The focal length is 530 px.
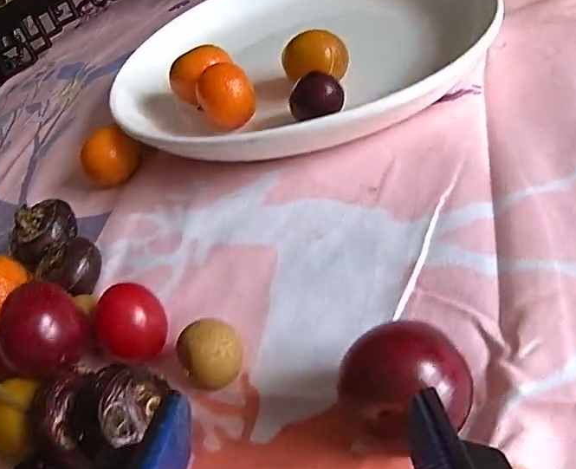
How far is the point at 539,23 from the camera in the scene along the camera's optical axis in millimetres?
298

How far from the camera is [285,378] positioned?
18.7 cm

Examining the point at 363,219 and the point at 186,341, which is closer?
the point at 186,341

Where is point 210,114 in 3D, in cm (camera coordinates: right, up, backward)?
(-4.3, 6.6, -28.5)

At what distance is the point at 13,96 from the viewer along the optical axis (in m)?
0.521

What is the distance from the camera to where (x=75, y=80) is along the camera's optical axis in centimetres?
46.2

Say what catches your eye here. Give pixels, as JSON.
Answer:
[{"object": "red plum", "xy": [403, 382]}]

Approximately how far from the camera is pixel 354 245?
22.1 centimetres

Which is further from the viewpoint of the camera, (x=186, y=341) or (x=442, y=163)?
(x=442, y=163)

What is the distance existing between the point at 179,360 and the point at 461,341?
0.109 meters

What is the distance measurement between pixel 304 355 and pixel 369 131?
11.4 cm

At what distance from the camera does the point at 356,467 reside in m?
0.156

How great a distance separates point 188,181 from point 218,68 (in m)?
0.064

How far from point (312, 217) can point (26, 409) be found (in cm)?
14.6

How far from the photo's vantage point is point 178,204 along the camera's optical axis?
277 millimetres

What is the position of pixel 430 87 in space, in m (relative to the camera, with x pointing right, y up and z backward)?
(0.064, 0.067, -0.230)

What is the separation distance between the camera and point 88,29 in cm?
58.3
